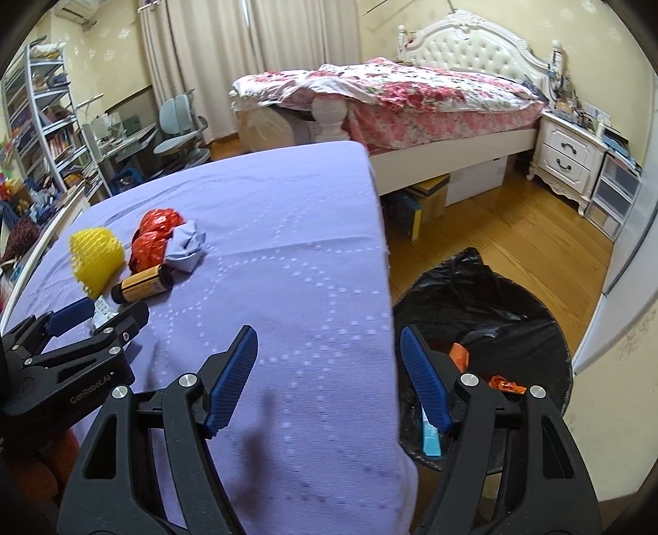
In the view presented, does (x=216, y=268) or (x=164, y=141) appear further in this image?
(x=164, y=141)

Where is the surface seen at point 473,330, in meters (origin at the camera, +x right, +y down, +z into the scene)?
(0.211, 0.095, 0.324)

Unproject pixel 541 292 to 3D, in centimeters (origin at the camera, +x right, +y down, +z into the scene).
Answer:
(86.8, 11.0, 76.9)

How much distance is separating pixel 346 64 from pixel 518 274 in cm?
306.3

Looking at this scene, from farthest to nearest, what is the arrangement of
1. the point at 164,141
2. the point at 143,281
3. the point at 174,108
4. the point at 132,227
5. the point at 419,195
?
the point at 164,141 → the point at 174,108 → the point at 419,195 → the point at 132,227 → the point at 143,281

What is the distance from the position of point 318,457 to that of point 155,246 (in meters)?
0.215

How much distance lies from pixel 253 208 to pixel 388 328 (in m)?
0.192

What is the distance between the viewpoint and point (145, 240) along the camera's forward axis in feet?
0.628

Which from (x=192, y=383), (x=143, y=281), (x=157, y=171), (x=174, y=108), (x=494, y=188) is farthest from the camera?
(x=157, y=171)

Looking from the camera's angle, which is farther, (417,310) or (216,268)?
(417,310)

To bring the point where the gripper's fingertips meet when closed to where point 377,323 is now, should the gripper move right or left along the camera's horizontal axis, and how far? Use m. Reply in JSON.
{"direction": "right", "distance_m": 0.027}

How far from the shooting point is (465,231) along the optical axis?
1.054m

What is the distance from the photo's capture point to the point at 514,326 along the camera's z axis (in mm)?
282

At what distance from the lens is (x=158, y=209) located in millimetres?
217

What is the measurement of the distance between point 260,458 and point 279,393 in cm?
3.9

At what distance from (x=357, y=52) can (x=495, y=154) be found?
8.371 ft

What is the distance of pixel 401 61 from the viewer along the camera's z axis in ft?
6.564

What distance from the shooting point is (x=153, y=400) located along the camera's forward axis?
0.062 metres

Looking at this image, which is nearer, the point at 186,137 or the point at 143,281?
the point at 143,281

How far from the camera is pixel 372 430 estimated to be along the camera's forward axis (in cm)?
10.4

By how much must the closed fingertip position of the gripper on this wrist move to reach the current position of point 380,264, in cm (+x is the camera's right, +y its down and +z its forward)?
(3.5, -3.7, 5.1)

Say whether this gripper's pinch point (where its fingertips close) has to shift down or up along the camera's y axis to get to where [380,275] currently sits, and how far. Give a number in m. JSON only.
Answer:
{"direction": "up", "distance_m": 0.030}

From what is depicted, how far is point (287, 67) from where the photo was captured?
7.208ft

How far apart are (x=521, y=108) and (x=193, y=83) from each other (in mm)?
2850

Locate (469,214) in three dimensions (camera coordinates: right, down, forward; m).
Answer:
(0.711, -0.261, 1.136)

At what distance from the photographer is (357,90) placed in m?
0.533

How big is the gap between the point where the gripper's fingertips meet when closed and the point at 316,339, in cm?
1.9
